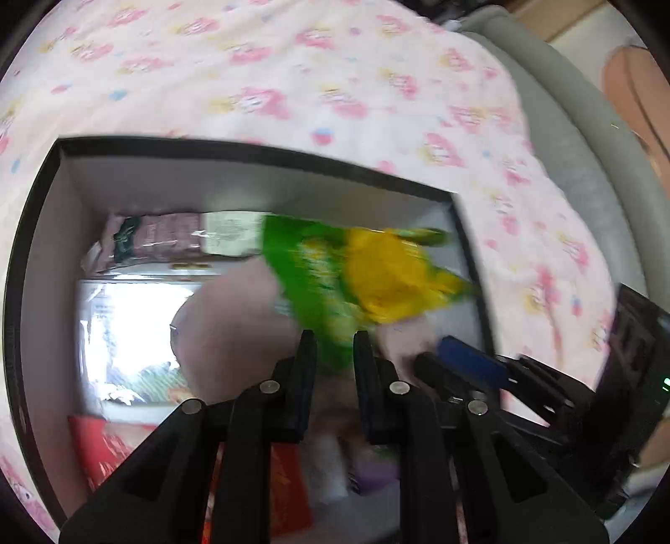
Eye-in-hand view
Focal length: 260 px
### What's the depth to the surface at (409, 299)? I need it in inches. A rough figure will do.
About 6 inches.

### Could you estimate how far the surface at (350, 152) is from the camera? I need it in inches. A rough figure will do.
Estimated at 12 inches.

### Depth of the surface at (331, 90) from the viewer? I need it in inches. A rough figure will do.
The depth is 13 inches.

